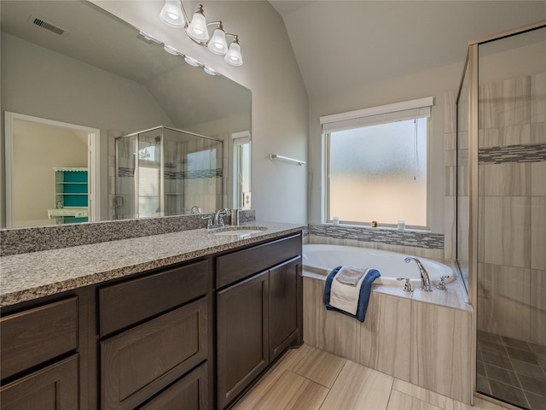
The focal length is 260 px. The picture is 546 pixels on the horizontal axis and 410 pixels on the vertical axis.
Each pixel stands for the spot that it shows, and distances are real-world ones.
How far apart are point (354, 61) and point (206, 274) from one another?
2.60m

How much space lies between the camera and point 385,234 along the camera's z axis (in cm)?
268

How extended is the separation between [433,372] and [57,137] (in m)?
2.31

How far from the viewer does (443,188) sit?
2406mm

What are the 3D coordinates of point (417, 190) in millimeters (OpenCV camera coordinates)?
(1461, -151, 2594)

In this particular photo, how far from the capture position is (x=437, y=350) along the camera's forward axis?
149 centimetres

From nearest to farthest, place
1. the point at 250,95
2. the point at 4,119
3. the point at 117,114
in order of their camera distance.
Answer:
the point at 4,119 → the point at 117,114 → the point at 250,95

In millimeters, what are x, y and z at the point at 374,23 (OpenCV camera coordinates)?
(918, -1646, 2332)

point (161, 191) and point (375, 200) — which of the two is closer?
point (161, 191)

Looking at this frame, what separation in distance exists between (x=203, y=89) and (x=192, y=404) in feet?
6.03

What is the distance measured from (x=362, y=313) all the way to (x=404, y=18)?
2451 mm

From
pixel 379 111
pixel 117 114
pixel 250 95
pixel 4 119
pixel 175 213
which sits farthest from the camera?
pixel 379 111

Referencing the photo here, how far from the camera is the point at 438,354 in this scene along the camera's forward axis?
1.49 metres

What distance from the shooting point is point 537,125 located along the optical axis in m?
1.86

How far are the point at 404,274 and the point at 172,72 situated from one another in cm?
252

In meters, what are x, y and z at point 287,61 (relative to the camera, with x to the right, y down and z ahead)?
(0.15, -1.51, 2.70)

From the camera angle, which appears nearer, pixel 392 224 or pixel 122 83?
pixel 122 83

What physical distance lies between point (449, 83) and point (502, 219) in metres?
1.32

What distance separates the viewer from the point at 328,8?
92.7 inches

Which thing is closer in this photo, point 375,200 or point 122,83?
point 122,83

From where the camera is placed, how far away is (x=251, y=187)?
2229 millimetres

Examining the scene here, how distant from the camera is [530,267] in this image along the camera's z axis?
1869 mm

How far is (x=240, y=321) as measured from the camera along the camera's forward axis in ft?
4.25
